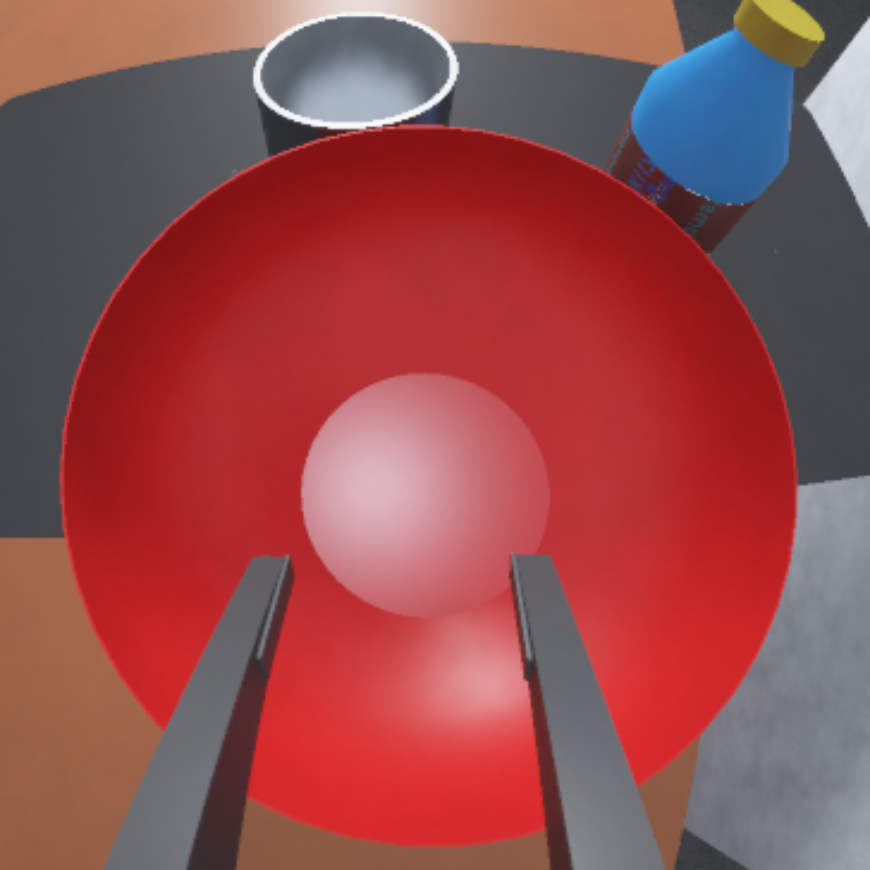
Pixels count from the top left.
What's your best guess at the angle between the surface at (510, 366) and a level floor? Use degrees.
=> 32
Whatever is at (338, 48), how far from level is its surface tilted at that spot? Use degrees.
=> 90
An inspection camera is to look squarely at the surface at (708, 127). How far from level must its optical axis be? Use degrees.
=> 28
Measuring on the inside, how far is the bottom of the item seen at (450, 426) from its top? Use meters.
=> 0.10
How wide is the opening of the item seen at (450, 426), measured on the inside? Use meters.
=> 0.24
